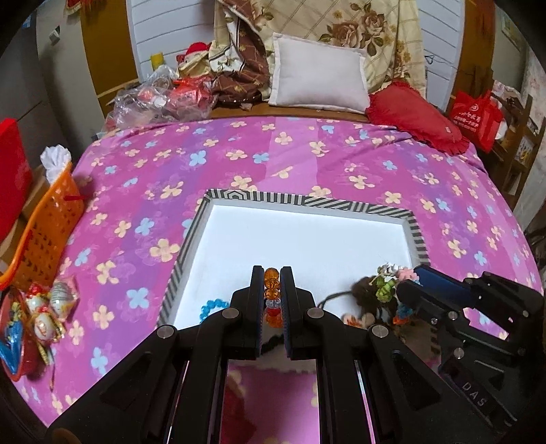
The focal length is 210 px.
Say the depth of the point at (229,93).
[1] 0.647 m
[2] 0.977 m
1
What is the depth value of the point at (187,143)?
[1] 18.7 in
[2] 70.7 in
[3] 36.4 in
1
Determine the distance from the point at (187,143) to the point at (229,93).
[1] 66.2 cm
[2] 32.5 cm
2
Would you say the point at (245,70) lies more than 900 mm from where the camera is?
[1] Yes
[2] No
2
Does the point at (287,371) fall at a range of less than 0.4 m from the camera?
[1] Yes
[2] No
1
